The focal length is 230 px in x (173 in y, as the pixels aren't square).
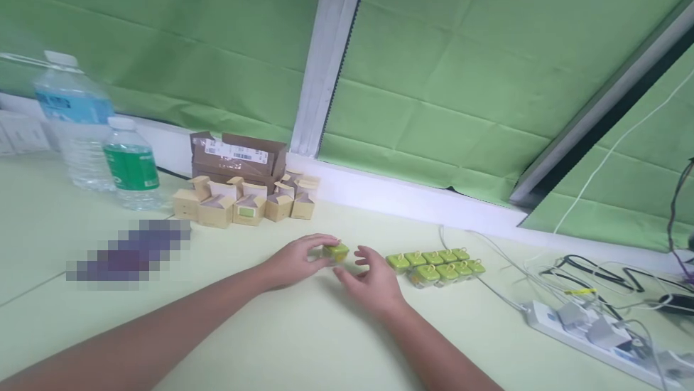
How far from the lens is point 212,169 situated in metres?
0.54

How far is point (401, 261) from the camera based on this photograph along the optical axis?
0.45 m

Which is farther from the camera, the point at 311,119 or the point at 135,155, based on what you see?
the point at 311,119

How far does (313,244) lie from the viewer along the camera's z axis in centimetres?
39.7

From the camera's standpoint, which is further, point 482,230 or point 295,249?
point 482,230

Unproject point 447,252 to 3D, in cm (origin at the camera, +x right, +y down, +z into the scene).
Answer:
(24.1, 18.2, 51.6)

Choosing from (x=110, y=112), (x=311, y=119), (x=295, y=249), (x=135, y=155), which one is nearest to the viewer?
(x=295, y=249)

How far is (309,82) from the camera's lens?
2.042ft

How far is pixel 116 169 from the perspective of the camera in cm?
45.2

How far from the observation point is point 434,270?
437mm

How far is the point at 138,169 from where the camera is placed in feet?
1.53

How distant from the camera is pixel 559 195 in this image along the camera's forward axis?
2.179 feet

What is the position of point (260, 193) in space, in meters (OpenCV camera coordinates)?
(-0.192, -0.004, 0.530)

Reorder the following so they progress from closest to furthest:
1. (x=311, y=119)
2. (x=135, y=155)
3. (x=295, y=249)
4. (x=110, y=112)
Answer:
(x=295, y=249) → (x=135, y=155) → (x=110, y=112) → (x=311, y=119)

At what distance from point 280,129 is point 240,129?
12.6cm

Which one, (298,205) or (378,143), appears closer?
(298,205)

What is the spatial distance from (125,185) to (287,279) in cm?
40.9

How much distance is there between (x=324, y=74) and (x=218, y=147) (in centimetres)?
35.6

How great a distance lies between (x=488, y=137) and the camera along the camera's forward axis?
686 mm

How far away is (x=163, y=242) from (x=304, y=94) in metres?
0.56

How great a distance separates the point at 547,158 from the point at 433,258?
1.990 ft

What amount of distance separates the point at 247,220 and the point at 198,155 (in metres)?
0.21

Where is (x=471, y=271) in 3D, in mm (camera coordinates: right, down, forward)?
(276, 223, 472)
